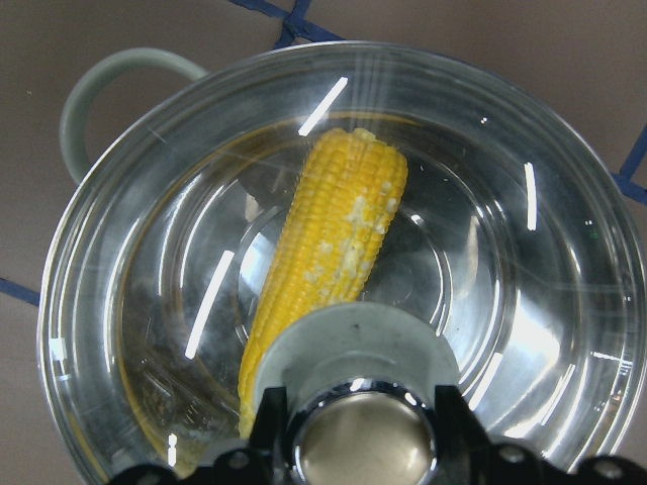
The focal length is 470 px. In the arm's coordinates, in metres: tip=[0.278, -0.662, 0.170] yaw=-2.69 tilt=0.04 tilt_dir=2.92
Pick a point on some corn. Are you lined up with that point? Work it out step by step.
Corn: pixel (354, 177)
Spot straight below the gripper: (360, 411)
Error right in the image ≈ 0.005 m
Error up in the image ≈ 0.079 m
Image right, in the arm's axes = (cos(yaw), sin(yaw)) = (cos(-2.69), sin(-2.69)) = (-0.900, -0.436)
Image up, in the arm's axes = (-sin(yaw), cos(yaw)) = (0.436, -0.900)
Move = error right × image right + error up × image up = 0.005 × (-0.900, -0.436) + 0.079 × (0.436, -0.900) = (0.030, -0.073) m
New position = tip + move = (0.278, -0.662) + (0.030, -0.073) = (0.308, -0.735) m
Distance to move = √(0.030² + (-0.073)²) = 0.079 m
Lined up (within 0.02 m)? 0.079 ≥ 0.02, so no
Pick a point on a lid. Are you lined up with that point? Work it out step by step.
Lid: pixel (511, 252)
Spot straight below the gripper: (360, 411)
Error right in the image ≈ 0.084 m
Error up in the image ≈ 0.040 m
Image right, in the arm's axes = (cos(yaw), sin(yaw)) = (cos(-2.69), sin(-2.69)) = (-0.900, -0.436)
Image up, in the arm's axes = (-sin(yaw), cos(yaw)) = (0.436, -0.900)
Move = error right × image right + error up × image up = 0.084 × (-0.900, -0.436) + 0.040 × (0.436, -0.900) = (-0.058, -0.073) m
New position = tip + move = (0.278, -0.662) + (-0.058, -0.073) = (0.220, -0.735) m
Distance to move = √((-0.058)² + (-0.073)²) = 0.093 m
Lined up (within 0.02 m)? 0.093 ≥ 0.02, so no
